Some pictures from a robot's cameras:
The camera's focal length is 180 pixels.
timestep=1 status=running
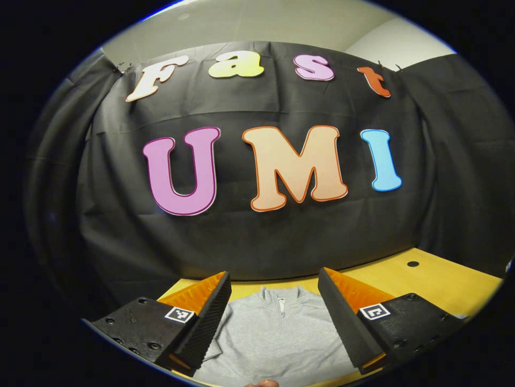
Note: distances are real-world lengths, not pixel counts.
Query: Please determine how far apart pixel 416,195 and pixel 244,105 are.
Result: 0.839 m.
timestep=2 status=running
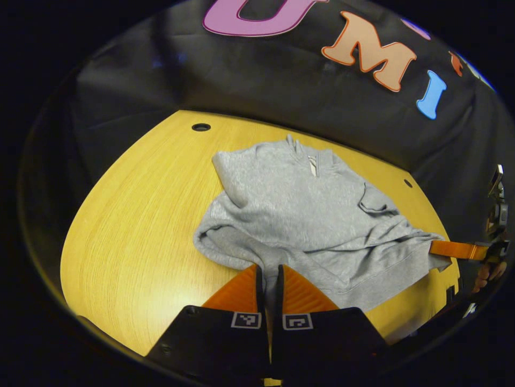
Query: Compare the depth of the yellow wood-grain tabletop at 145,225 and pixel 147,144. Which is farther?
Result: Pixel 147,144.
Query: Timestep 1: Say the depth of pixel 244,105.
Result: 0.544 m.
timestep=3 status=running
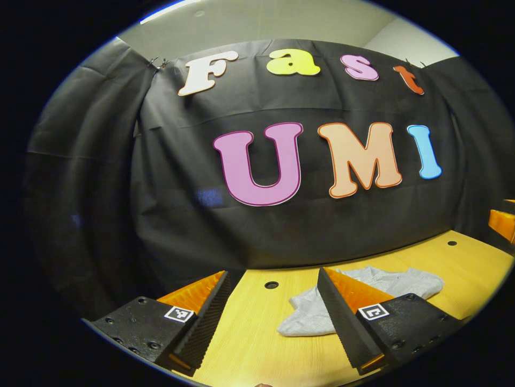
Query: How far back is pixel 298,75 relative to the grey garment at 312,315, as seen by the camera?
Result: 0.170 m.
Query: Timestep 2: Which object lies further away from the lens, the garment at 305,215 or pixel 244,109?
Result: Pixel 244,109.
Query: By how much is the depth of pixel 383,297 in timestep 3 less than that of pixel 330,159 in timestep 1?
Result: 0.482 m.
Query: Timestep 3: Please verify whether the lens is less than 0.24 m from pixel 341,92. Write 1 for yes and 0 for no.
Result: 0
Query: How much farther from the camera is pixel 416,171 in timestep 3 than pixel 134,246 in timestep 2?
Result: 0.274 m.
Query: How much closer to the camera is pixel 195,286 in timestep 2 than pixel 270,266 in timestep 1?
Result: 0.417 m.
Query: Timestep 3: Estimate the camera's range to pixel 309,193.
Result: 0.535 m.
